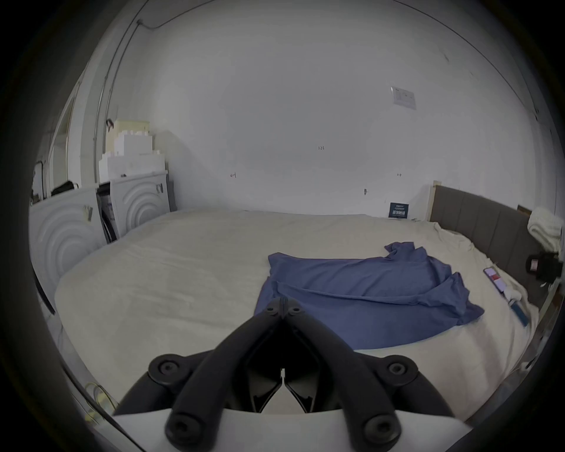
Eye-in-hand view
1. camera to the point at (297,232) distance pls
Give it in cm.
The depth is 79.5 cm.
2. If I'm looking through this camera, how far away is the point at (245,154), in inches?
44.8 in from the camera.
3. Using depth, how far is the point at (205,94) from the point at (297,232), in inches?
That's roughly 52.7 in.
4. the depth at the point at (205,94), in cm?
It's roughly 99.6 cm from the lens.
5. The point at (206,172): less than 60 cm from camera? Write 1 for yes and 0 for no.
0
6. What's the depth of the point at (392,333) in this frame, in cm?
The depth is 25.6 cm.
